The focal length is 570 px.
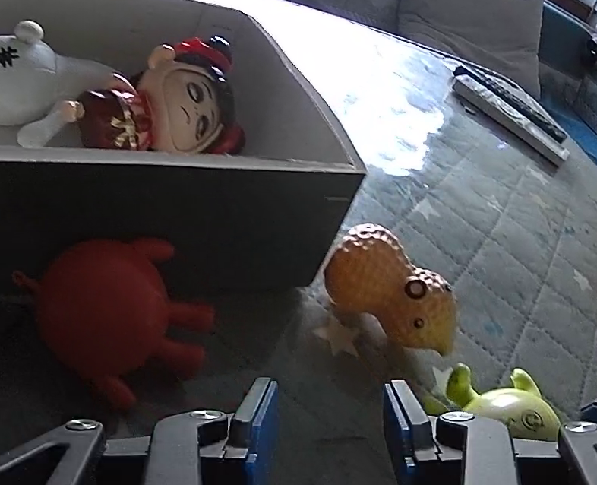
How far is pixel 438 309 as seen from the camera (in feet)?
0.79

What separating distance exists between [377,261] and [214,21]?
0.20m

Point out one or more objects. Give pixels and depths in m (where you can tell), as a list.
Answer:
- dark cardboard box [23,215]: 0.177 m
- white rabbit plush [1,82]: 0.240 m
- green round toy [510,410]
- orange peanut toy [392,291]: 0.242 m
- red crab toy [107,306]: 0.176 m

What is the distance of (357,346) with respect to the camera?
25.7 centimetres

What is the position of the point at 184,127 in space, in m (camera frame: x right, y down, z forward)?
(-0.056, -0.056, 0.267)

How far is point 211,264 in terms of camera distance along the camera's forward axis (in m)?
0.23

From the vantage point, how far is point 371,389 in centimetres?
24.0

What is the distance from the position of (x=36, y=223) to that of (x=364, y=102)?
0.35 metres

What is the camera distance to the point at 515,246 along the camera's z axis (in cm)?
38.9

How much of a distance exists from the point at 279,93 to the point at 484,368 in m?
0.18

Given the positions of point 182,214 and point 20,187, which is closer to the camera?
point 20,187

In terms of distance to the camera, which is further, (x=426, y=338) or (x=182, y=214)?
(x=426, y=338)

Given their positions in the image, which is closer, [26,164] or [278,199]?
[26,164]

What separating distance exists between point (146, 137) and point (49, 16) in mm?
120

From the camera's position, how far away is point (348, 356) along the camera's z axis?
0.819 ft

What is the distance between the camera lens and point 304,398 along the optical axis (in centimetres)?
22.3

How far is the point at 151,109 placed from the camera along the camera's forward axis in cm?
26.3

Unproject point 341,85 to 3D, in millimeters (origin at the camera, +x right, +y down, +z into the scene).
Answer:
(37, -140, 490)
